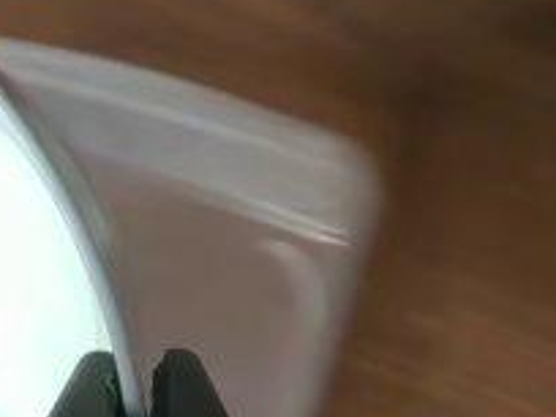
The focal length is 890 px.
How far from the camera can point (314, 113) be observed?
0.406 metres

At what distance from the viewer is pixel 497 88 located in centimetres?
39.8

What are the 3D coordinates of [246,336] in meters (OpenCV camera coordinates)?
(-0.014, 0.052, 0.379)

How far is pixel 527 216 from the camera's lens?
381mm

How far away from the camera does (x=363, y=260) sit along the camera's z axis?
38.5 cm

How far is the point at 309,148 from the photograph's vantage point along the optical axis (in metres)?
0.401

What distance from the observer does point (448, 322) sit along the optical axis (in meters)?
0.374

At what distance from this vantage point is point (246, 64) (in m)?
0.417

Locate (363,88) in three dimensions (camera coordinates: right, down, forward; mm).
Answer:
(37, -55, 406)

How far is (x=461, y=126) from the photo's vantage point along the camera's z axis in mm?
395

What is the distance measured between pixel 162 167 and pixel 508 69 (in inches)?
6.20

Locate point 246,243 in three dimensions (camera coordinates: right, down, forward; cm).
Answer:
(-1.5, 1.5, 38.9)

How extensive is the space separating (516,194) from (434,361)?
76 mm

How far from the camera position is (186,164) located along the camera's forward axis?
15.89 inches

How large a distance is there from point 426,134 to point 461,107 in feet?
0.064

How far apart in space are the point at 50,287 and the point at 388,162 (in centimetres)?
28.5

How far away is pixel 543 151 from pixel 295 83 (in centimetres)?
10.8

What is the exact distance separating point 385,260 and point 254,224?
2.21 inches
